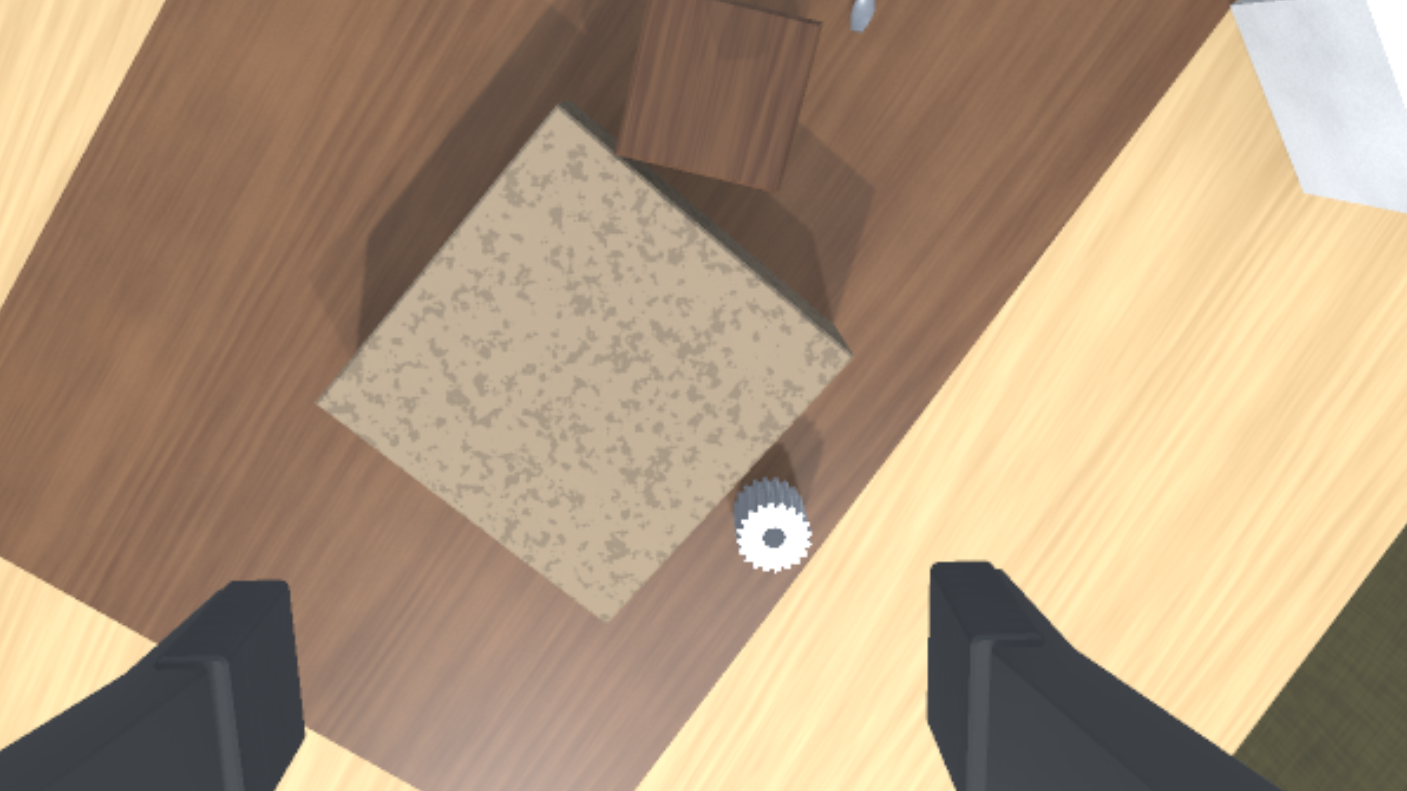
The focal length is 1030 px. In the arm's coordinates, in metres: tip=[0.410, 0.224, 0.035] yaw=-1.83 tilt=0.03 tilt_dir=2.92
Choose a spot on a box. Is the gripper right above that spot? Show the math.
Box: at (586, 364)
Going straight down, the gripper lands at: (637, 401)
Error right in the image ~ -0.012 m
Error up in the image ~ 0.010 m
Image right, in the arm's axes = (cos(yaw), sin(yaw)) = (cos(-1.83), sin(-1.83)) = (-0.256, -0.967)
Image up, in the arm's axes = (-sin(yaw), cos(yaw)) = (0.967, -0.256)
Move = error right * image right + error up * image up = -0.012 * (-0.256, -0.967) + 0.010 * (0.967, -0.256) = (0.013, 0.009) m
New position = tip + move = (0.410, 0.224) + (0.013, 0.009) = (0.423, 0.233) m
Distance to move = sqrt(0.013**2 + 0.009**2) = 0.016 m
Lined up (within 0.02 m)? 0.016 < 0.02, so yes
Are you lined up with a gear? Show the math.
Gear: at (770, 511)
Going straight down, the gripper lands at: (637, 401)
Error right in the image ~ 0.035 m
Error up in the image ~ -0.037 m
Image right, in the arm's axes = (cos(yaw), sin(yaw)) = (cos(-1.83), sin(-1.83)) = (-0.256, -0.967)
Image up, in the arm's axes = (-sin(yaw), cos(yaw)) = (0.967, -0.256)
Move = error right * image right + error up * image up = 0.035 * (-0.256, -0.967) + (-0.037) * (0.967, -0.256) = (-0.045, -0.024) m
New position = tip + move = (0.410, 0.224) + (-0.045, -0.024) = (0.365, 0.200) m
Distance to move = sqrt((-0.045)**2 + (-0.024)**2) = 0.051 m
Lined up (within 0.02 m)? 0.051 >= 0.02, so no
